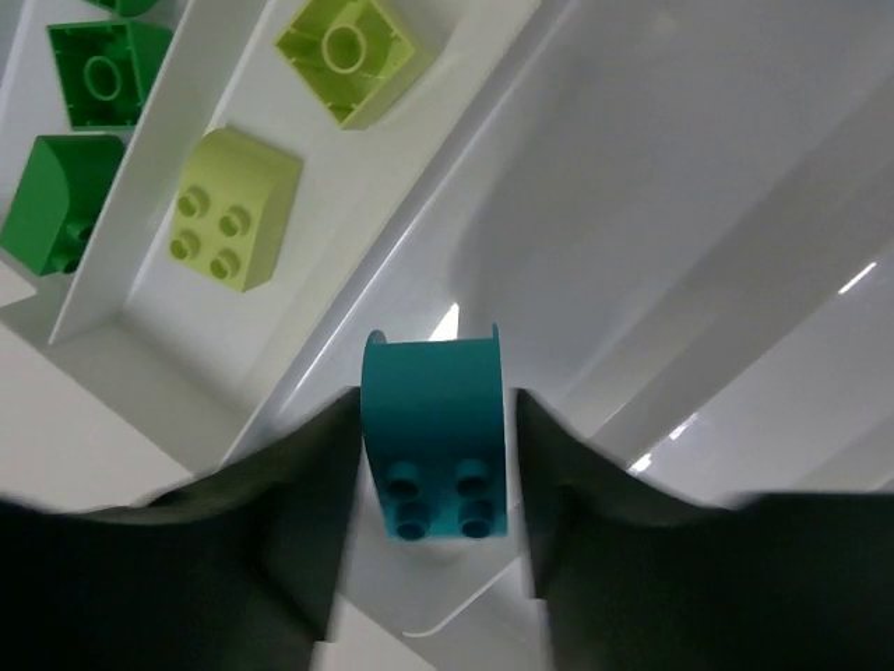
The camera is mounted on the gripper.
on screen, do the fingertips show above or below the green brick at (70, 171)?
below
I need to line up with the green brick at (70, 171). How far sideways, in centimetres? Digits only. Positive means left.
+12.5
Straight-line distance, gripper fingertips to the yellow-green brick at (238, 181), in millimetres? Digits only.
102
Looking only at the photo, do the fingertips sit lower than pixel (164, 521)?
no
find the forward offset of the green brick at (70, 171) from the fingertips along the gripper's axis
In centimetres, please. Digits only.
7.5
